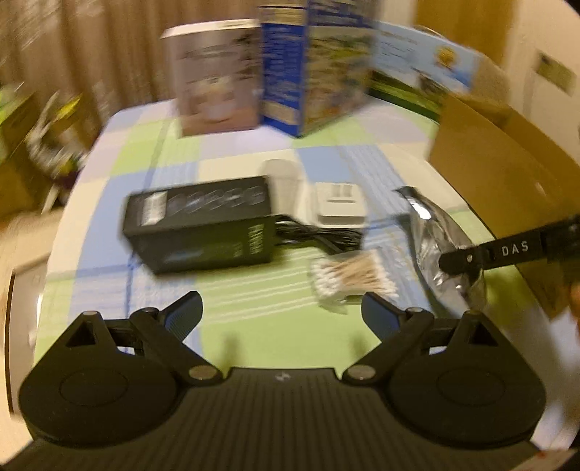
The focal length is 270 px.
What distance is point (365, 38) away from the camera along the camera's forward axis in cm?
38.7

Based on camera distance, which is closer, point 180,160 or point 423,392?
point 423,392

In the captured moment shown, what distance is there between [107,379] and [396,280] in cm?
26.1

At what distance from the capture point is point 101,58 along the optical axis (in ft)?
3.128

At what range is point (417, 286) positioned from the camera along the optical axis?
0.250 meters

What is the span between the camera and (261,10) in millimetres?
304

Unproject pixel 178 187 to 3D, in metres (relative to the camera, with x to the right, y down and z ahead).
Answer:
(-0.087, -0.035, 0.212)

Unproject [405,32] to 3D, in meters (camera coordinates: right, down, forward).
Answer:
(0.275, -0.441, 0.438)

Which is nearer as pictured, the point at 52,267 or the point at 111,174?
the point at 52,267

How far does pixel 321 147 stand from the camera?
16.24 inches

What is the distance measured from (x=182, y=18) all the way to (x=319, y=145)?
1.204m

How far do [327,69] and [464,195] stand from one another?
0.289m

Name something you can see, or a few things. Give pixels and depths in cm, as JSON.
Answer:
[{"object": "black power brick", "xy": [199, 224], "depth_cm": 19.7}, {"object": "desk", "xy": [254, 326], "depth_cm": 22.0}]

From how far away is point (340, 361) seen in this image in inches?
7.85

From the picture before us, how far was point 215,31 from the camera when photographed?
0.300 meters

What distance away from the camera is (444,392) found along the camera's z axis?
1.80 inches

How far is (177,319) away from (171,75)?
14.85 inches

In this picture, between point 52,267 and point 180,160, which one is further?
point 180,160
